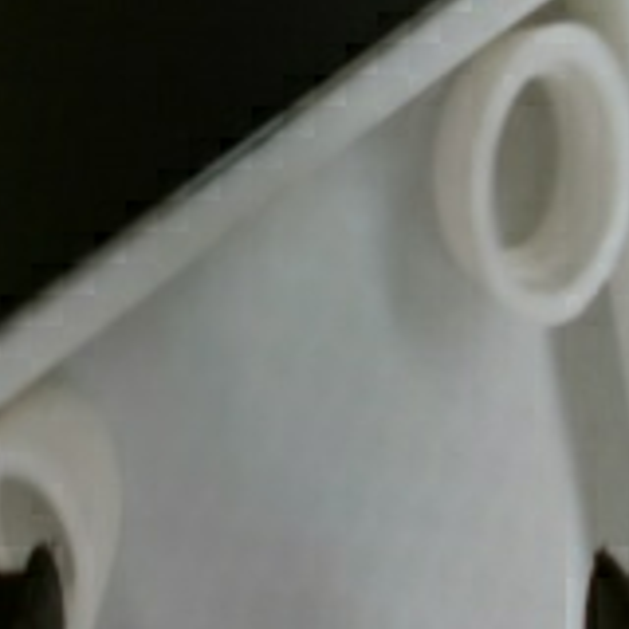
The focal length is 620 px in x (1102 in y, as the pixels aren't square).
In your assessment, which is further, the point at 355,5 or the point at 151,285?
the point at 355,5

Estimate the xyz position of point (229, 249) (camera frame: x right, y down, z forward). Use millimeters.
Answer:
(-20, -9, 145)

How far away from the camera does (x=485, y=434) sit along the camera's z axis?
158 mm

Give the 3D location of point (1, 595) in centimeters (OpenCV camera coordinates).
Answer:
(-3.8, 1.9, 7.6)

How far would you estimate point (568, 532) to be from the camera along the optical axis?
0.163 m

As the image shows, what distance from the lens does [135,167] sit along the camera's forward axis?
14.1 centimetres

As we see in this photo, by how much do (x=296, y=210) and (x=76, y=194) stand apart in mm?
51

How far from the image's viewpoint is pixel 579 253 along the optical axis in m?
0.142

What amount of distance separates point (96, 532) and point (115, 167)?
4.6 centimetres

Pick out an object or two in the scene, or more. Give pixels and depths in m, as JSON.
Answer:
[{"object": "round corner socket", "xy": [544, 171], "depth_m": 0.152}]

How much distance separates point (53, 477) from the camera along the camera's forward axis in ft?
0.396

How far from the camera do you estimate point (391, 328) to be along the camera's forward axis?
5.98 inches

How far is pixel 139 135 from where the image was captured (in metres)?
0.140

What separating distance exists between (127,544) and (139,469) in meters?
0.011

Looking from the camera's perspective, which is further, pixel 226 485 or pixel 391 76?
pixel 226 485

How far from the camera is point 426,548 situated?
6.27 inches

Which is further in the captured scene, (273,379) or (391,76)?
(273,379)

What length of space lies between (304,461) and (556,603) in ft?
0.227
